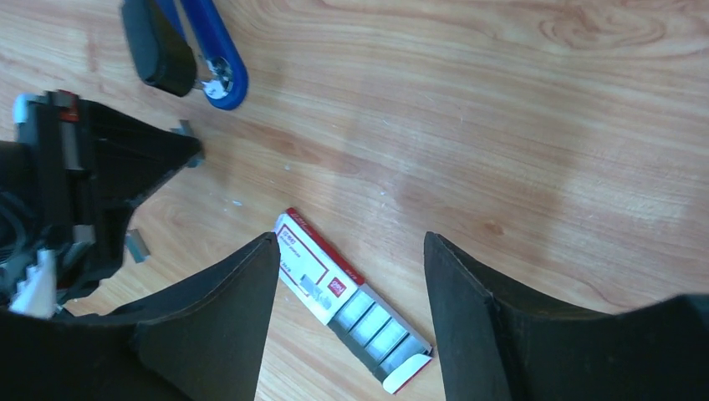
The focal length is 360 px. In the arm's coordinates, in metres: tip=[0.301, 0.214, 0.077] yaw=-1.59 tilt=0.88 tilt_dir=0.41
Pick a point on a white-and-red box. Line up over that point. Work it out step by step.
White-and-red box: at (382, 340)
Where the gripper would land: (402, 219)
Error right in the picture ≈ -0.010 m
Error up in the picture ≈ -0.073 m
Picture right, in the arm's axes = (cos(yaw), sin(yaw)) = (cos(-1.59), sin(-1.59)) = (-0.019, -1.000)
Picture up, in the arm's axes = (-sin(yaw), cos(yaw)) = (1.000, -0.019)
Move = error right × picture right + error up × picture up = -0.010 × (-0.019, -1.000) + (-0.073) × (1.000, -0.019) = (-0.073, 0.011) m
Goal = tip + move = (0.301, 0.214) + (-0.073, 0.011) = (0.228, 0.225) m
Distance to move = √((-0.073)² + 0.011²) = 0.074 m
Lined up before moving (within 0.02 m)? 0.074 ≥ 0.02, so no
